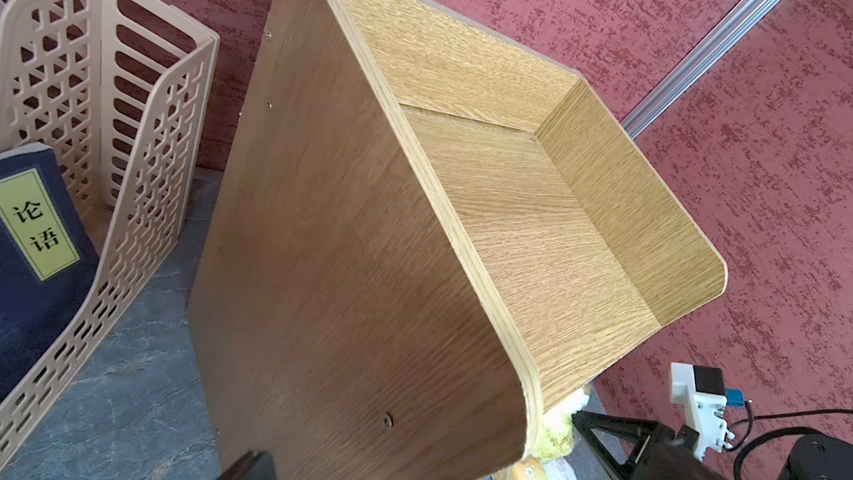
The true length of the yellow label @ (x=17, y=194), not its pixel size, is 8.6 cm.
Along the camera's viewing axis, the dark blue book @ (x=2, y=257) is 29.7 cm out.
